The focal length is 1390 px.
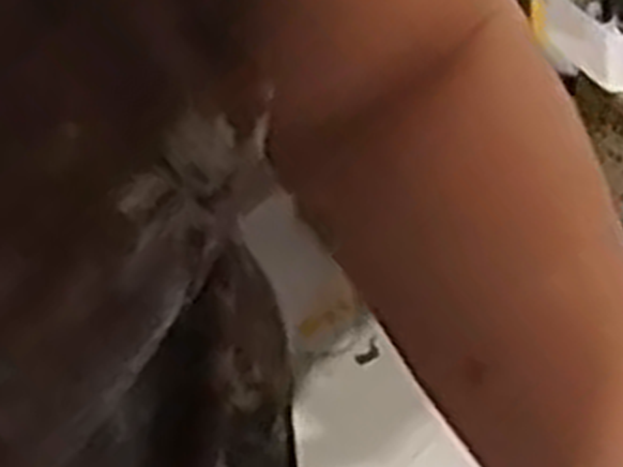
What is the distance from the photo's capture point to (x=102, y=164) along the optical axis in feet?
0.85

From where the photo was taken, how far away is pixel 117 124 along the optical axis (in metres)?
0.26

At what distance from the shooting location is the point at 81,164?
0.834 feet

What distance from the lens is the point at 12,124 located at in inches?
9.39

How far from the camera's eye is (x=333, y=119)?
0.41 meters

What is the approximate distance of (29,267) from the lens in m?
0.26

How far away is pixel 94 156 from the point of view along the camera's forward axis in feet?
0.84

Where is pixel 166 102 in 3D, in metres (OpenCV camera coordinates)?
(-0.026, -0.024, 0.265)

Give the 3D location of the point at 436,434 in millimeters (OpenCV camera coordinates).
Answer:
(136, 218, 1506)

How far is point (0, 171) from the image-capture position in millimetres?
242

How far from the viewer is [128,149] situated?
0.26 meters
